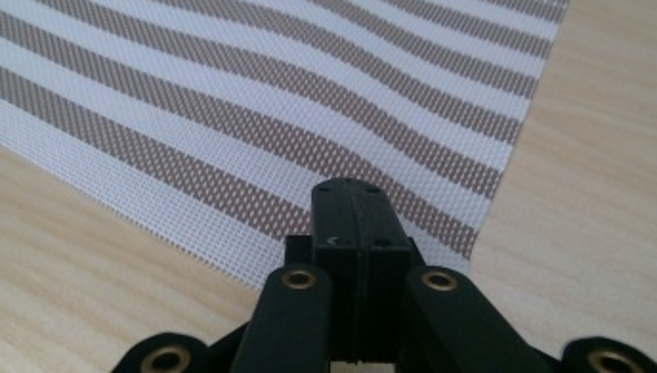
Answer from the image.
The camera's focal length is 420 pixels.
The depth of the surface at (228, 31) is 6.7 in.
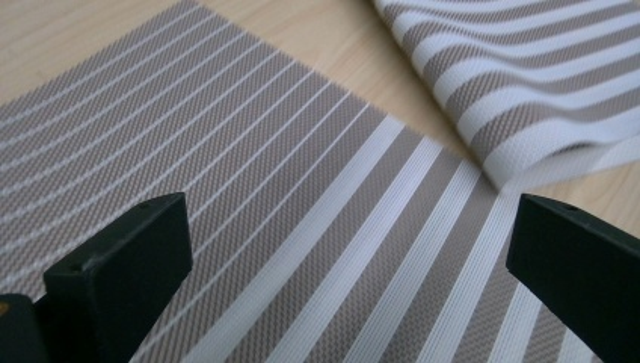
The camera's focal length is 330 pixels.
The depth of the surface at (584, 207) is 6.4 in.
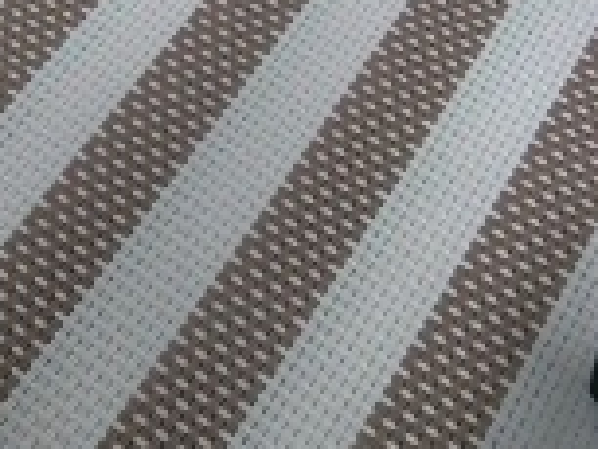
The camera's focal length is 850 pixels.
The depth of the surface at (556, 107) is 4.9 in.
